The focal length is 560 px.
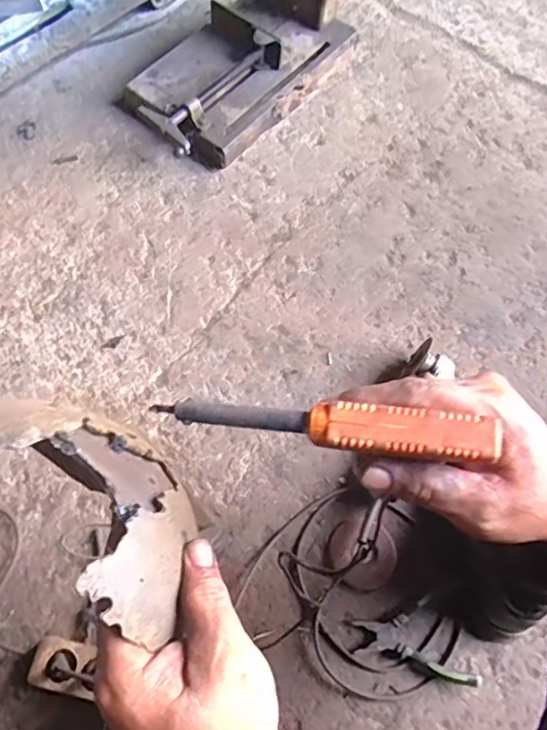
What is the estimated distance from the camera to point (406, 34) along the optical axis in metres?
1.252

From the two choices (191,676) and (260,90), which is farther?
(260,90)

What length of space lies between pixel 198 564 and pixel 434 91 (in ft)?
3.888

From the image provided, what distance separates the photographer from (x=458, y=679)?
72.8 centimetres

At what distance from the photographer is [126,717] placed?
0.806 feet

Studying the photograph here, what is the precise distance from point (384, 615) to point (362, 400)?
0.591m

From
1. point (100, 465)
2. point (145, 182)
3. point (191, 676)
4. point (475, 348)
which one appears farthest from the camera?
point (145, 182)

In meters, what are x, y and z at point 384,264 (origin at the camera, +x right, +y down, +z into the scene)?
(0.199, -0.179, 1.003)

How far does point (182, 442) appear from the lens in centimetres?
86.1

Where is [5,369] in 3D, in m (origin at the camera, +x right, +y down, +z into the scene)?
(-0.426, 0.008, 0.895)

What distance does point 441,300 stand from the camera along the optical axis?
3.226 ft

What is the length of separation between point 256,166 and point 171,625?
3.147 ft

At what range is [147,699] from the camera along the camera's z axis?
247 millimetres

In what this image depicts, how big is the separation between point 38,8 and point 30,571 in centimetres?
107.7

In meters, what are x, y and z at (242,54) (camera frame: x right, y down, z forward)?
(-0.060, -0.608, 1.101)

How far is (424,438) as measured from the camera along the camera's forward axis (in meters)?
0.262

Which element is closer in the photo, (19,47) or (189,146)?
(189,146)

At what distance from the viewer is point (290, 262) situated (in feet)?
3.287

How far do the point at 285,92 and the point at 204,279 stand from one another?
0.444 m

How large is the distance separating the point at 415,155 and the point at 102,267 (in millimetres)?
640

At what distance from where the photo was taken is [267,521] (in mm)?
822

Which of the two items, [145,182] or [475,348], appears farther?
[145,182]

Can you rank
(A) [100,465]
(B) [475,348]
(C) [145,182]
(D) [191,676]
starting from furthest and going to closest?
(C) [145,182], (B) [475,348], (A) [100,465], (D) [191,676]
